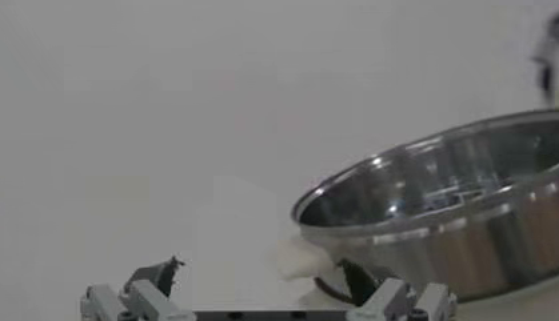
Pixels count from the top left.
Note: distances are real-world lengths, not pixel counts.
[request] Please determine how far apart the point at (94, 152) and the point at (2, 92) are. No need to be exact.
[reply] 16 centimeters
[request] Could you figure out which of the point at (131, 136) and the point at (364, 256) is farther away?
[reply] The point at (131, 136)
[request] Report the depth value at the point at (279, 225). No need to be exact.
[reply] 73 centimeters
[request] What's the depth of the point at (94, 152) in this frame? No need to be exact.
[reply] 65 centimeters
[request] Could you check if the point at (476, 243) is closer to the camera than 20 centimeters?
[reply] No
[request] Distance from the point at (131, 136) to the point at (159, 144)? No need to be exact.
[reply] 4 centimeters
[request] Kindly provide the distance between the point at (364, 256) and the point at (476, 243). No need to be exact.
[reply] 8 centimeters
